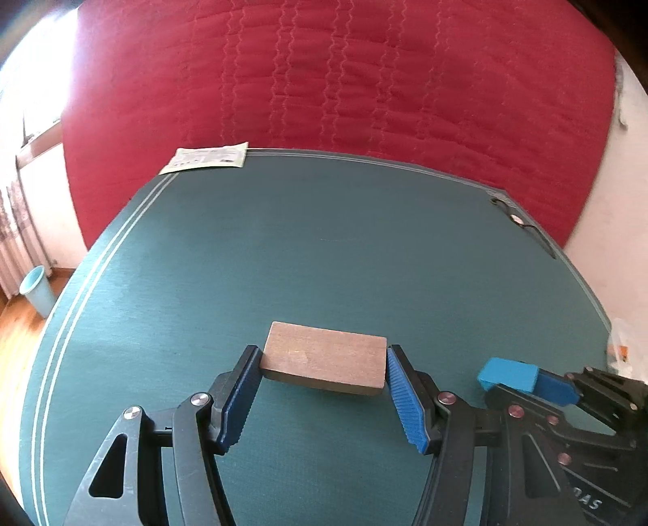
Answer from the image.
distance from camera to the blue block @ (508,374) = 12 cm
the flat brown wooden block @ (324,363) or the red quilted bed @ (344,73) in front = The flat brown wooden block
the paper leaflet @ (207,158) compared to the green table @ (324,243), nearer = The green table
